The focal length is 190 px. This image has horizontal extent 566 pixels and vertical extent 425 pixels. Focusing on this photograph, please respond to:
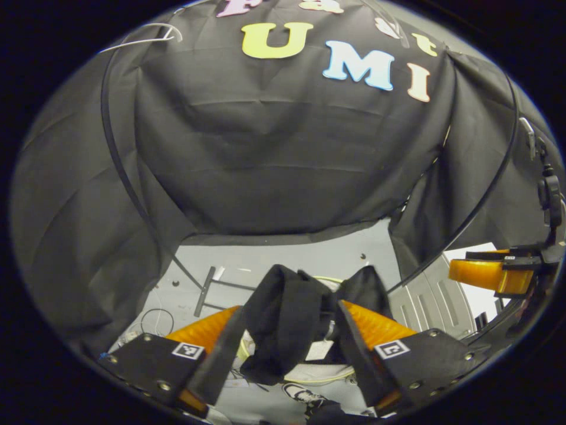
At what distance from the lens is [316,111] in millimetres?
306

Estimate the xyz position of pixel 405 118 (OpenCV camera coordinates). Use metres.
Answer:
(0.266, -0.237, 0.298)

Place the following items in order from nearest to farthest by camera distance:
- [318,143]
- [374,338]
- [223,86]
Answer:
1. [374,338]
2. [223,86]
3. [318,143]

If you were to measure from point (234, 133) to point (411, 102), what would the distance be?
0.385 meters

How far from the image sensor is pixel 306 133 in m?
0.344

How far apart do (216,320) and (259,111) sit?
1.170 feet

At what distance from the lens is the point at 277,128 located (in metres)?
0.333

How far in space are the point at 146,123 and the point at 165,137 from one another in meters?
0.067

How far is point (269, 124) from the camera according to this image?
32.5 centimetres

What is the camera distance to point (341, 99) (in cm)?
28.2

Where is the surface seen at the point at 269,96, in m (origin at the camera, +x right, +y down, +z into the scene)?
(-0.026, -0.238, 0.279)

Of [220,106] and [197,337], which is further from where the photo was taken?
[220,106]

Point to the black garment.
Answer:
(283, 337)

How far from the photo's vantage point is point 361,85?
253mm

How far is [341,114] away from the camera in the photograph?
0.308 metres

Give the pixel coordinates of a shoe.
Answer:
(300, 392)

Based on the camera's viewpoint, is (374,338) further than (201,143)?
No

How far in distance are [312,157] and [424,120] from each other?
11.72 inches

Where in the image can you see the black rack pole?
(114, 154)

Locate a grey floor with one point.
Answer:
(289, 265)

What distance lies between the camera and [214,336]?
0.253ft
